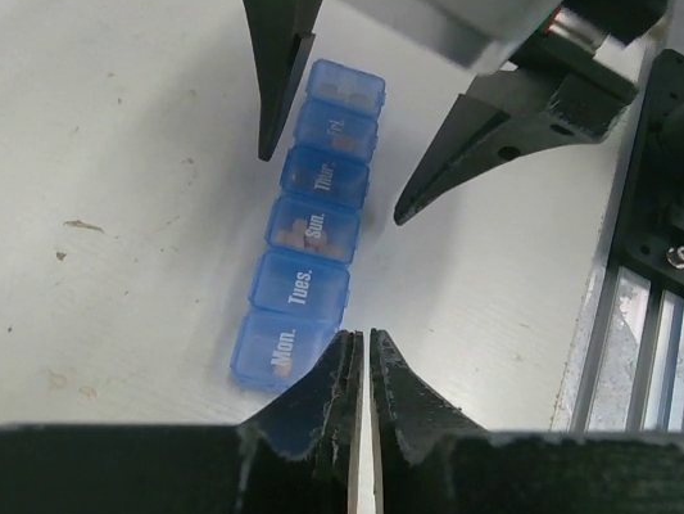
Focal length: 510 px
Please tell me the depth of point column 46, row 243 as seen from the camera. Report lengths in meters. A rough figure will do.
Approximately 0.22 m.
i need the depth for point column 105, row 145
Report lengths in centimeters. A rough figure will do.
Approximately 24 cm.
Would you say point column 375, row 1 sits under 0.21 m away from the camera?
Yes
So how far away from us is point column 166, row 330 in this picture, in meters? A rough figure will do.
Looks like 0.21 m.
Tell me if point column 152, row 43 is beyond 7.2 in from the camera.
Yes
